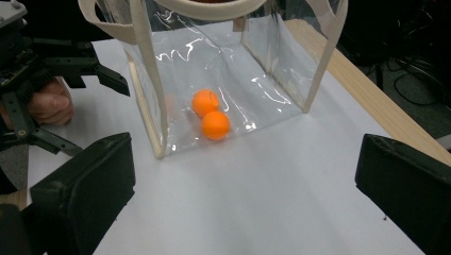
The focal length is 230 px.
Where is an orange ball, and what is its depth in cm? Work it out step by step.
Location: (215, 121)
Edge pixels: (201, 125), (229, 125)
Size in pixels = 229 - 201 = 28 px
Physical size: about 3.8 cm
Distance from the camera = focal length * physical size / size in pixels = 230 * 3.8 / 28 = 31.2 cm
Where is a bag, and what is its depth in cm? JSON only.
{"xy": [246, 49], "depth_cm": 46.2}
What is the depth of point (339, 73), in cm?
47.9
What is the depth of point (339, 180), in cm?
31.3
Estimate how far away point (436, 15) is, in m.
1.43
